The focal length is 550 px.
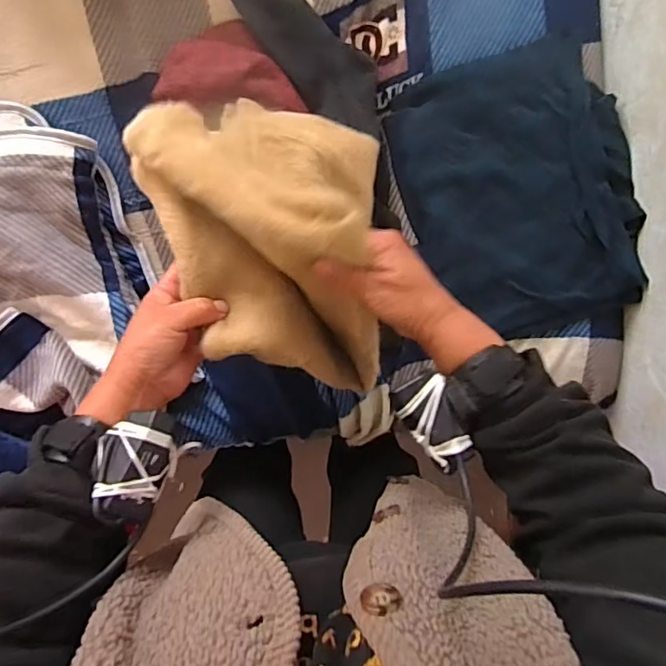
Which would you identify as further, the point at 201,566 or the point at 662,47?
the point at 662,47

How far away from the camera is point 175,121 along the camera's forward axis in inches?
16.15

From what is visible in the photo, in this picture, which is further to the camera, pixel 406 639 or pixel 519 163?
pixel 519 163

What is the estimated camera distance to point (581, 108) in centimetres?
64.0

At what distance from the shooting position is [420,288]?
0.395m

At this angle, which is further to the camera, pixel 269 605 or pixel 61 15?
pixel 61 15

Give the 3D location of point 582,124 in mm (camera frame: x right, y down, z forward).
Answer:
(294, -245, 642)

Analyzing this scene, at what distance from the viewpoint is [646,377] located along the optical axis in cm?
69.4

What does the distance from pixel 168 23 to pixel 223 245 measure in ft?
1.198

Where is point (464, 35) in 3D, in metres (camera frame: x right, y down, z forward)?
(0.158, -0.356, 0.651)

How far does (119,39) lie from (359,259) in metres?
0.454

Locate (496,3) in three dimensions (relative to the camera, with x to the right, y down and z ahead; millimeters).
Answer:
(194, -390, 646)

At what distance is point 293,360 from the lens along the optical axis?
45.3 centimetres

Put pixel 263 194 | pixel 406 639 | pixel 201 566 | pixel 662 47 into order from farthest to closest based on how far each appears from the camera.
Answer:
pixel 662 47 > pixel 263 194 > pixel 201 566 > pixel 406 639

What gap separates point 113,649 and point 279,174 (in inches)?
15.05

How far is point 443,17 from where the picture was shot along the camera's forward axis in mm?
648

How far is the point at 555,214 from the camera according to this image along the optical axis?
0.663m

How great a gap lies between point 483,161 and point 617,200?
169mm

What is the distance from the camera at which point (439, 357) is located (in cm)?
40.4

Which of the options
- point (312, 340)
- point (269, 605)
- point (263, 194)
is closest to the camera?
point (269, 605)

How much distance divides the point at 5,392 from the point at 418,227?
20.75 inches

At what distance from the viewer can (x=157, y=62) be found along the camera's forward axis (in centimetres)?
63.2

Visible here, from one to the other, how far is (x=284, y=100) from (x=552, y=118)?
1.036 ft
